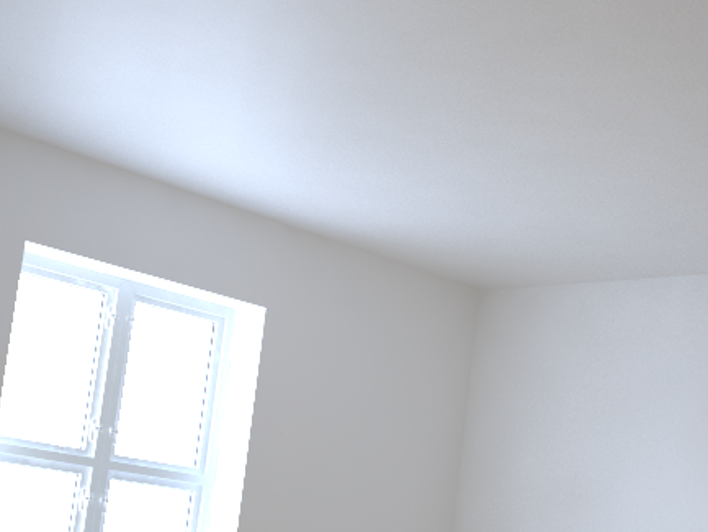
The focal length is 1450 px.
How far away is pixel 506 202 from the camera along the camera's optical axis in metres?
5.68

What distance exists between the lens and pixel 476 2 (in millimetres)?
3820

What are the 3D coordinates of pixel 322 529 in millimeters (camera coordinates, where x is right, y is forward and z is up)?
(-142, 6546, -1197)

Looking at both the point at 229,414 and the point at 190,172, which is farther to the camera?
the point at 229,414

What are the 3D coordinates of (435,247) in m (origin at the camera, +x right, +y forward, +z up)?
(0.37, 6.59, 0.08)

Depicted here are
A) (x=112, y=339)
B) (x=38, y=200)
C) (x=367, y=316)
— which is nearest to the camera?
(x=38, y=200)

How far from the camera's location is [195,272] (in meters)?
6.16

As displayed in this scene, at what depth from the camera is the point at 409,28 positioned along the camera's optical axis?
13.3 feet

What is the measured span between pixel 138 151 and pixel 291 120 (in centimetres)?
88

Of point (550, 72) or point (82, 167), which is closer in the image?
point (550, 72)

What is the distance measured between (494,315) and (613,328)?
2.49 feet

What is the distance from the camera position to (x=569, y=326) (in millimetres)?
6917

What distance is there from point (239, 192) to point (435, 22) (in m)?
2.21

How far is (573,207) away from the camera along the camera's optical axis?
562cm

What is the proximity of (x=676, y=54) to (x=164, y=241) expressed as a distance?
271 cm

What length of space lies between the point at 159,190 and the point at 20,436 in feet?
3.75

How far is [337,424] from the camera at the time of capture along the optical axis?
21.8ft

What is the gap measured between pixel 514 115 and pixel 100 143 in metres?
1.74

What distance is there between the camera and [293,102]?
4.82 meters

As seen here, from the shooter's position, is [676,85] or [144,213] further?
[144,213]

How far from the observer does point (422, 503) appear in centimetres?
701

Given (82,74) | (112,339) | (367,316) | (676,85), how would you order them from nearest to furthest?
(676,85)
(82,74)
(112,339)
(367,316)

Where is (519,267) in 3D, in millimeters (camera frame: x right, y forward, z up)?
(773, 6768, -8)
